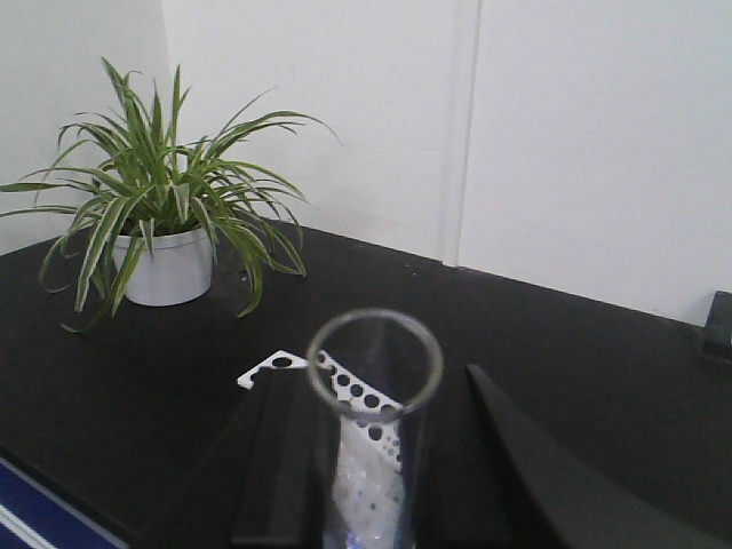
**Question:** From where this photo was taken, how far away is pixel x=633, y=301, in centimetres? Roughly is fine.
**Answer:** Measured from the camera, pixel x=633, y=301 is 95 cm away.

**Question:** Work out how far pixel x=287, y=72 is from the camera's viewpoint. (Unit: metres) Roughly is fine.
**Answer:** From the lens, pixel x=287, y=72 is about 1.15 m away.

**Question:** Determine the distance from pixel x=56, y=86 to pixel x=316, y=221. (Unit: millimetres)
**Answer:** The 3D distance between pixel x=56, y=86 and pixel x=316, y=221 comes to 564 mm.

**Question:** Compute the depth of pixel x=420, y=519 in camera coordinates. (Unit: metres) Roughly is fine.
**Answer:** The camera is separated from pixel x=420, y=519 by 0.09 m.

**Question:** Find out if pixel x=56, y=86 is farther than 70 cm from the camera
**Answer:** Yes.

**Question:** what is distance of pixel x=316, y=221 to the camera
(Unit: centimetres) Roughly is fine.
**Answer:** Pixel x=316, y=221 has a depth from the camera of 124 cm.

